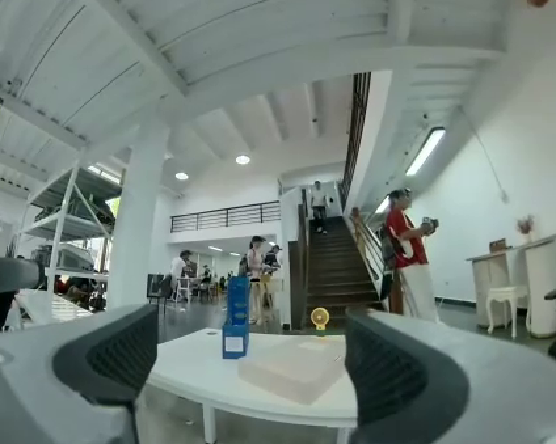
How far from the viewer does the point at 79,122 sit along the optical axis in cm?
166.9

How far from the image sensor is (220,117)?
6211 millimetres

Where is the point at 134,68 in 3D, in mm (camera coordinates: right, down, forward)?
(-1333, -1483, 1282)

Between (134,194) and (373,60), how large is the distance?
2327mm

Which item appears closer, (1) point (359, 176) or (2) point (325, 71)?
(2) point (325, 71)

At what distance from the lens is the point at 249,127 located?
7.189 metres

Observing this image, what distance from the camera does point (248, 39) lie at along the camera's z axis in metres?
1.288

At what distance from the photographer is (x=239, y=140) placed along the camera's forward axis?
7.591m

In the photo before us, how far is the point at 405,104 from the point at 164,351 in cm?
316.1

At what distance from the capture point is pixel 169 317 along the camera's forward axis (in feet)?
10.873

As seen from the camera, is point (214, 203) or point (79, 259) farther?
point (214, 203)

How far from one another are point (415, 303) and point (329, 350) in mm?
1769

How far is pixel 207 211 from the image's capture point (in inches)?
321.43

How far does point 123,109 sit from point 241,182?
6566 mm

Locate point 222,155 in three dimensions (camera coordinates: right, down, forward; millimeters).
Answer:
(-2486, -3045, 8422)

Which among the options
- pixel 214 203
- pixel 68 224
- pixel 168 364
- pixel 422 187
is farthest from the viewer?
pixel 214 203

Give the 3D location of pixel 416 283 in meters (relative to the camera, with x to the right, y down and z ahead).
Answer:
(1.388, 0.617, 1.791)

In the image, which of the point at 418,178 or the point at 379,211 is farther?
the point at 379,211

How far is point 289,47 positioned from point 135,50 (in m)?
1.317

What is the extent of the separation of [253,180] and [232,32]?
23.140 ft

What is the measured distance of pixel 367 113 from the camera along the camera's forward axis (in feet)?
7.983

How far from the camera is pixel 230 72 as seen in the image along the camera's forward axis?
5.056 feet

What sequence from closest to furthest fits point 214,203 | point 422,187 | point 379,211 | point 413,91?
point 413,91 < point 422,187 < point 379,211 < point 214,203
